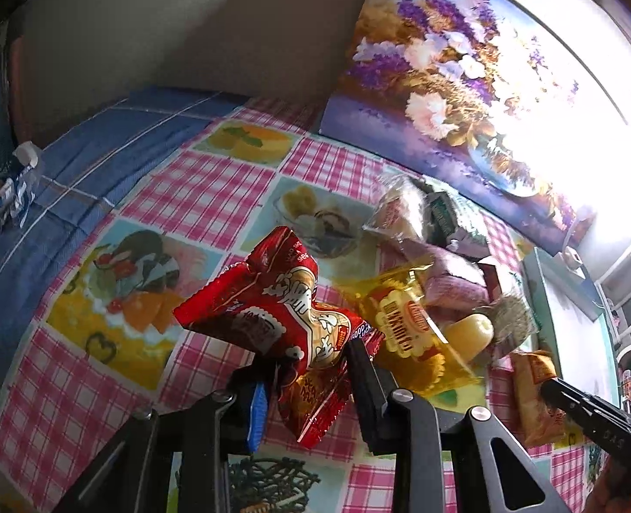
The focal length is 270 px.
How far does the spot at column 209, row 328 lie from the point of view of this shot, in inches? Roughly is fine. About 3 inches
Estimate depth: the spot at column 331, row 222. I need it in inches. Roughly is fine. About 10 inches
What distance is there between the spot at column 190, row 216 and the spot at column 233, row 397, in inches? Roughly is fine. About 8 inches
Between the spot at column 282, row 252 and the spot at column 190, row 216, how much farther out is the latter, in inches? Roughly is fine. About 5 inches
